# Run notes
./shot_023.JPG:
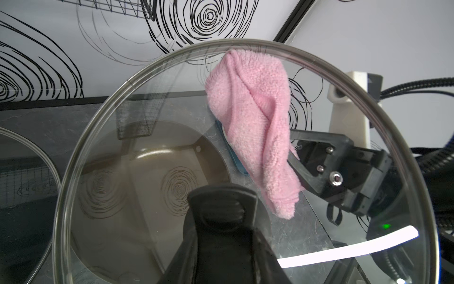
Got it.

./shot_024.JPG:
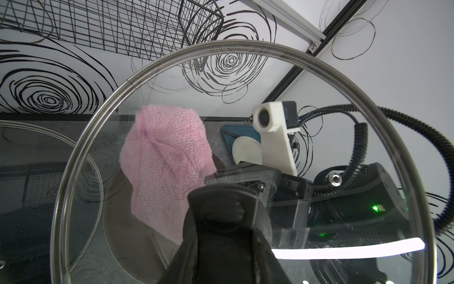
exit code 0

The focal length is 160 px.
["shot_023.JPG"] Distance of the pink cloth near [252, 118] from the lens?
5.6 inches
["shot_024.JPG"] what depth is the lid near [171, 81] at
19.9 inches
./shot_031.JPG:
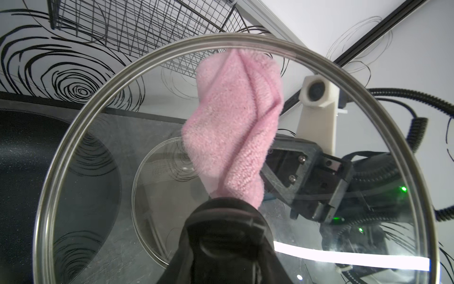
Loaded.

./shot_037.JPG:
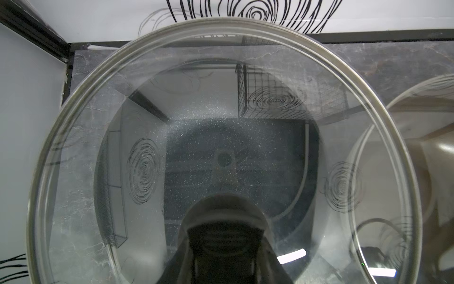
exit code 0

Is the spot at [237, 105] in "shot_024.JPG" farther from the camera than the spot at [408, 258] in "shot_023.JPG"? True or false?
true
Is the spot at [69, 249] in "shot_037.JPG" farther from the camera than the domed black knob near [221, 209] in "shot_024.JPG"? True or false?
true
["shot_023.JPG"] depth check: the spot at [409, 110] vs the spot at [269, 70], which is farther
the spot at [409, 110]
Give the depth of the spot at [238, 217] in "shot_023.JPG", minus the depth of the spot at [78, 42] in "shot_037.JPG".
-11.0 inches
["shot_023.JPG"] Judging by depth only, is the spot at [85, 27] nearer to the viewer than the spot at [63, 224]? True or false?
false
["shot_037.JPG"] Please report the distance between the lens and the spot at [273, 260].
2.9 inches
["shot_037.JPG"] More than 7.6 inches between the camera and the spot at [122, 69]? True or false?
false
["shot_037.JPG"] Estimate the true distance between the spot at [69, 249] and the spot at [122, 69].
13.3 inches
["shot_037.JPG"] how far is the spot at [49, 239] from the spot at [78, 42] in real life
16.4 inches
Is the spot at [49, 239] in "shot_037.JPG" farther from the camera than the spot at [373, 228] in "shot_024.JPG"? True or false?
false
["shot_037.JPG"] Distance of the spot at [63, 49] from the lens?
13.9 inches
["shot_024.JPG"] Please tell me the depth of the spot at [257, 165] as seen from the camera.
7.0 inches
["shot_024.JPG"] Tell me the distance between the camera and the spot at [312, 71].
5.8 inches
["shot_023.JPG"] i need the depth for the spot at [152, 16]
14.6 inches
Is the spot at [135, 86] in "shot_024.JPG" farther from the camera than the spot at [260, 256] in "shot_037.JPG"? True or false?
true
